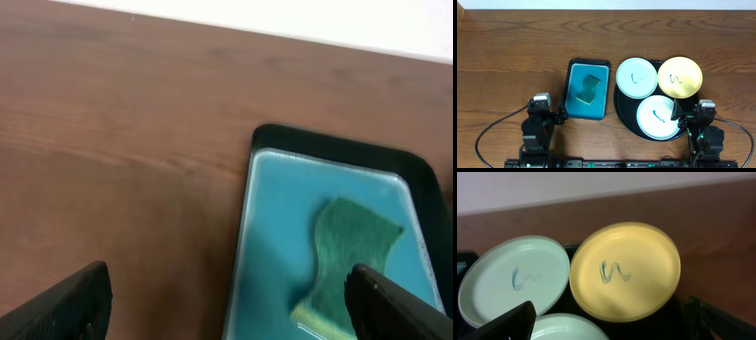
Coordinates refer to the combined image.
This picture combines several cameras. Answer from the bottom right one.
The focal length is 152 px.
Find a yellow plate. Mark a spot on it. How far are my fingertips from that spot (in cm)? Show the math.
Where the fingertips would meet: pixel (604, 311), depth ≈ 9.5 cm
Yellow plate: pixel (625, 269), depth ≈ 26.5 cm
Forward = object depth - fingertip depth = 26.5 - 9.5 = 17.0 cm
Right of the fingertips ≈ 3.6 cm
Down from the fingertips ≈ -1.0 cm
Straight-line distance = √(forward² + right² + down²) = √(17.0² + 3.6² + (-1.0)²) = 17.4 cm
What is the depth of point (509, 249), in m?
0.315
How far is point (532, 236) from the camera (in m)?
0.419
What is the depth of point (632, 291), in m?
0.237
